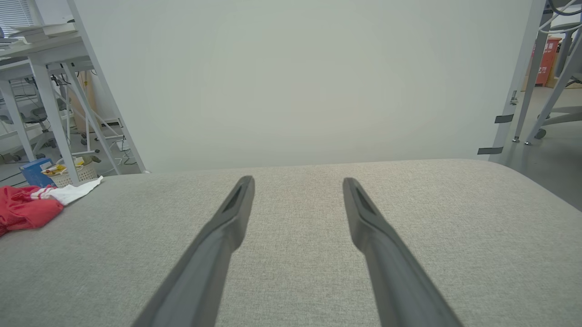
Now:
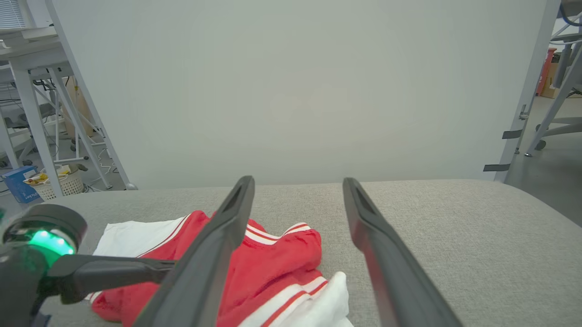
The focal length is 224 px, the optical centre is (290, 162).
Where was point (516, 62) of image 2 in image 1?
[507, 50]
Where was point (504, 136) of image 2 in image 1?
[497, 120]
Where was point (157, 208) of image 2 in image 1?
[179, 185]
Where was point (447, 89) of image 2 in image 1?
[442, 77]
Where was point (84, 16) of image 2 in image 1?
[103, 12]
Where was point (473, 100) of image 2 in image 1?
[466, 86]
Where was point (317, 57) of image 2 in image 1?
[320, 48]
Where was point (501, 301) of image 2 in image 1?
[474, 247]
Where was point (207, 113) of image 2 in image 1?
[218, 102]
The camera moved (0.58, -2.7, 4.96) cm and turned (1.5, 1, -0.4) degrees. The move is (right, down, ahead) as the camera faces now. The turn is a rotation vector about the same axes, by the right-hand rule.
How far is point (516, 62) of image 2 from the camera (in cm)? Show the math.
Same point in image 1: (507, 50)
Lens distortion: too large to triangulate
Estimated depth ≈ 47.0 cm
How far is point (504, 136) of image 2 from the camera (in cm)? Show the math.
Same point in image 1: (497, 120)
Lens distortion: too large to triangulate
Estimated depth ≈ 54.1 cm
